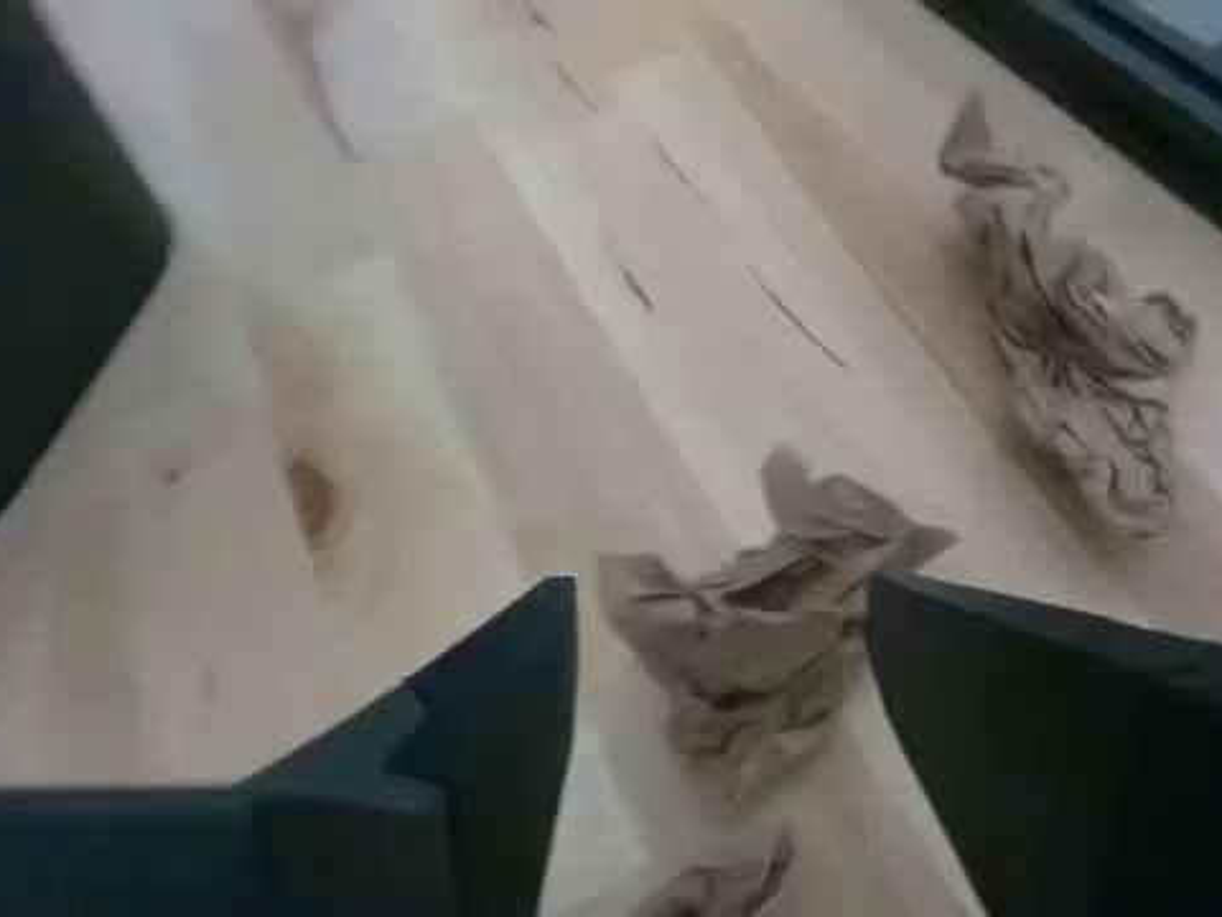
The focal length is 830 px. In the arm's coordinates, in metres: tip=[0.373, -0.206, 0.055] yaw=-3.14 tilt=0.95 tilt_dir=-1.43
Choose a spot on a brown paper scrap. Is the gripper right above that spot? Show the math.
Brown paper scrap: pixel (765, 625)
Going straight down, the gripper lands at: (750, 717)
Error right in the picture ≈ 0.005 m
Error up in the picture ≈ 0.010 m
Picture right, in the arm's axes = (cos(yaw), sin(yaw)) = (cos(-3.14), sin(-3.14)) = (-1.000, -0.002)
Picture up, in the arm's axes = (-sin(yaw), cos(yaw)) = (0.002, -1.000)
Move = error right · picture right + error up · picture up = 0.005 · (-1.000, -0.002) + 0.010 · (0.002, -1.000) = (-0.005, -0.010) m
Goal = tip + move = (0.373, -0.206) + (-0.005, -0.010) = (0.368, -0.216) m
Distance to move = √((-0.005)² + (-0.010)²) = 0.011 m
Lined up (within 0.02 m)? 0.011 < 0.02, so yes
